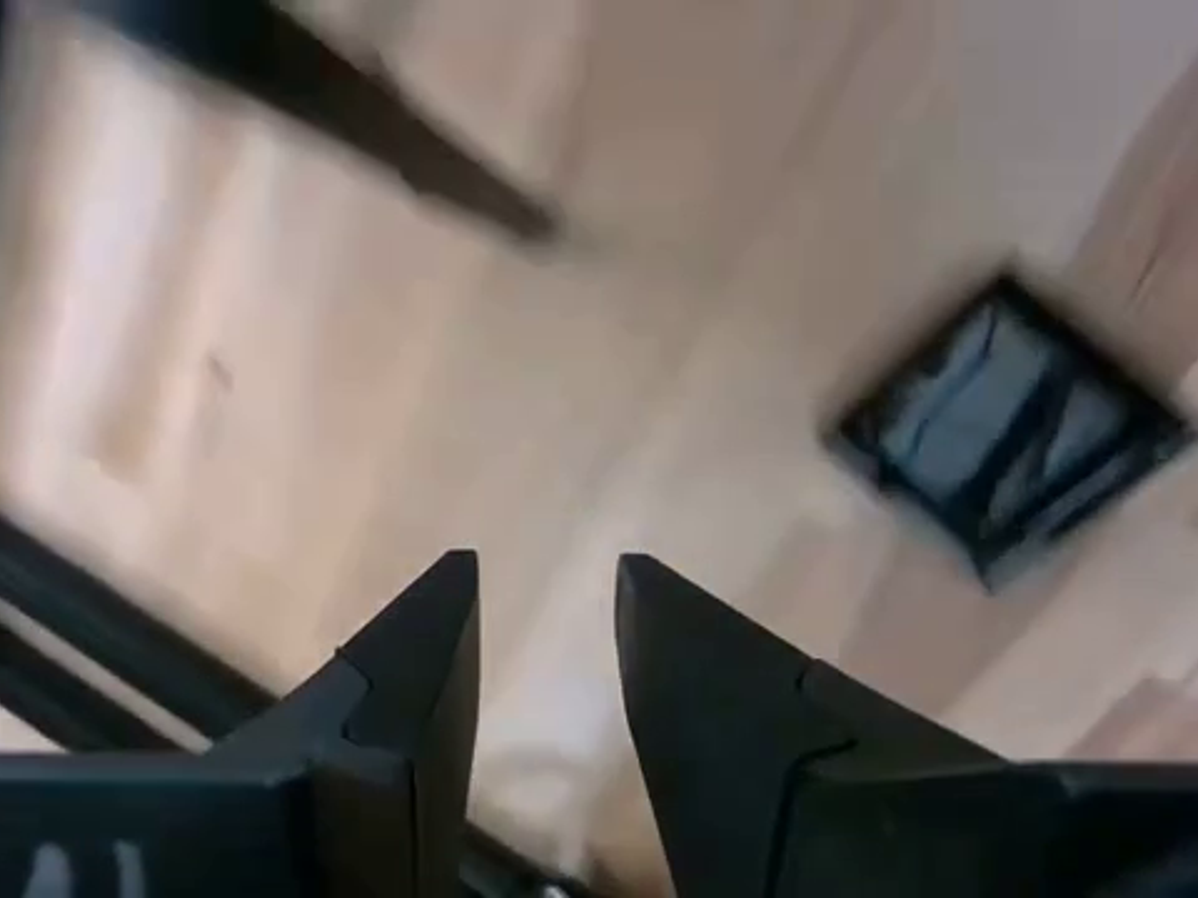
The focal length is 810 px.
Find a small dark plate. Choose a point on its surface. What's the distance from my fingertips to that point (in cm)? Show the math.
Where the fingertips would meet: pixel (559, 598), depth ≈ 11.0 cm
Small dark plate: pixel (1009, 432), depth ≈ 21.1 cm
Forward = object depth - fingertip depth = 21.1 - 11.0 = 10.1 cm
Right of the fingertips ≈ 12.8 cm
Down from the fingertips ≈ -2.5 cm
Straight-line distance = √(forward² + right² + down²) = √(10.1² + 12.8² + (-2.5)²) = 16.5 cm
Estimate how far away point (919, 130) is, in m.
0.205
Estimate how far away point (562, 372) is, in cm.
25.1
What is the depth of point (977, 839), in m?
0.042
